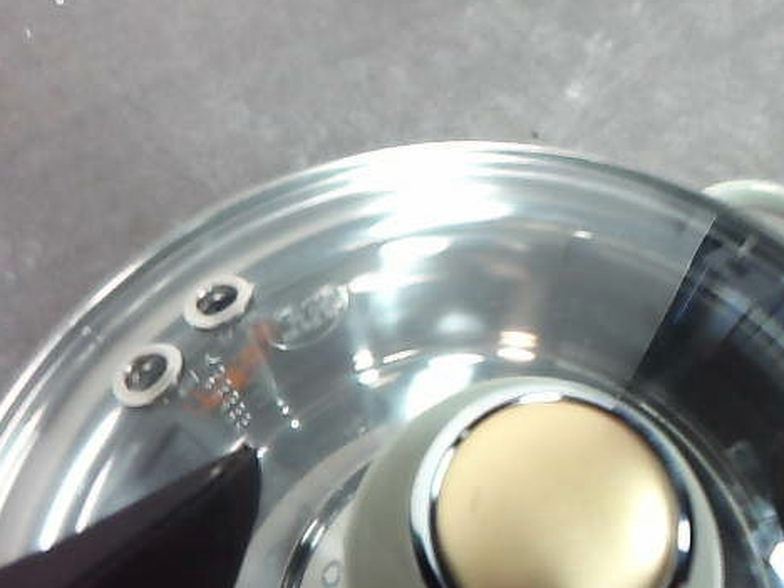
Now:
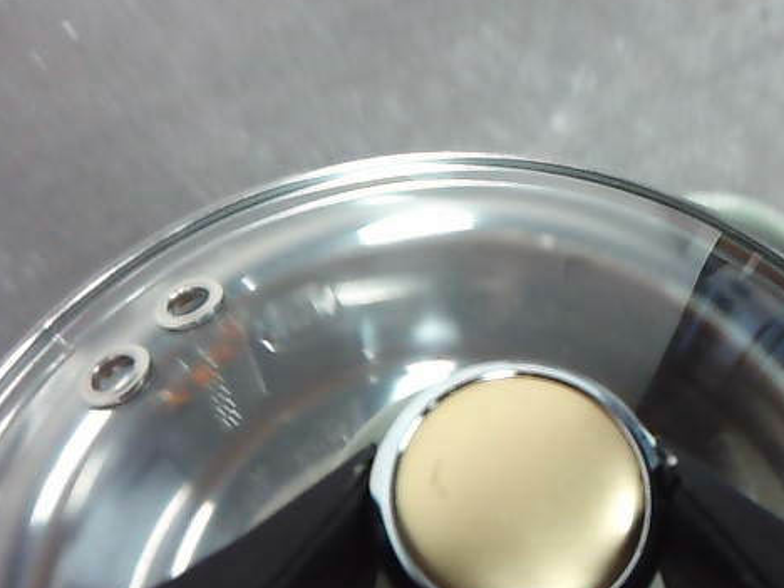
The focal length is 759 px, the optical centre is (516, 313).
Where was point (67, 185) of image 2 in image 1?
[64, 167]
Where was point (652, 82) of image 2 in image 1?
[671, 48]
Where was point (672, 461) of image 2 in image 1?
on the gripper
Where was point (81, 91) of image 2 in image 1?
[74, 66]
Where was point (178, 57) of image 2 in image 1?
[174, 28]
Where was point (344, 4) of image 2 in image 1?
out of view
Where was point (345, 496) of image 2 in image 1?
on the gripper
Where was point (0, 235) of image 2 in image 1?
out of view
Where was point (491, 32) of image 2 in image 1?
out of view
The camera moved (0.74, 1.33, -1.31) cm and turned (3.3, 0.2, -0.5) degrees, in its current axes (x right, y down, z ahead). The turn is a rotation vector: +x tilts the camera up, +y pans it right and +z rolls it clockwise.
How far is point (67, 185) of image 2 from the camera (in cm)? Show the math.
Match in image 1: (64, 167)
Lens distortion: small
Corrected for the turn = (64, 167) rotated by (-3.3, -0.2, 0.5) degrees = (66, 208)
Disparity in y = 208 - 185 = 23 px
Pixels from centre = 208 - 313 = -105 px
Depth = (focal length · move down - pixels from centre · move ahead) / disparity = (759 · 1.33 - (-105) · (-1.31)) / 23 = (1009.47 - 137.55) / 23 = 871.92 / 23 = 37.9 cm
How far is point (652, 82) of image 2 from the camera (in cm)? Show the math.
Match in image 1: (671, 48)
Lens distortion: small
Corrected for the turn = (671, 48) rotated by (-3.3, -0.2, 0.5) degrees = (668, 98)
Disparity in x = 668 - 652 = 16 px
Pixels from centre = 668 - 516 = 152 px
Depth = (focal length · move right - pixels from centre · move ahead) / disparity = (759 · 0.74 - 152 · (-1.31)) / 16 = (561.66 - (-199.12)) / 16 = 760.78 / 16 = 47.5 cm
